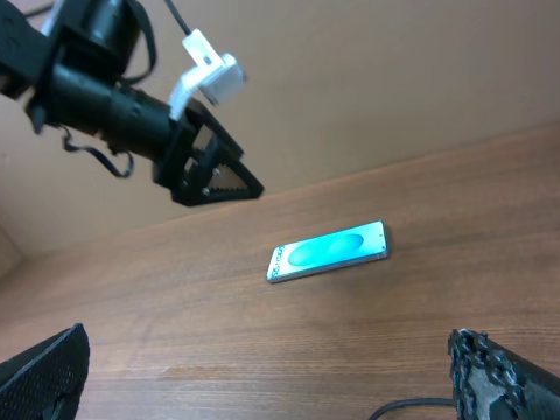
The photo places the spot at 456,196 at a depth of 45.6 cm.
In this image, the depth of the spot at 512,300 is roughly 30.1 cm.
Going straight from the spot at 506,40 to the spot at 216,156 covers 41.8 cm.
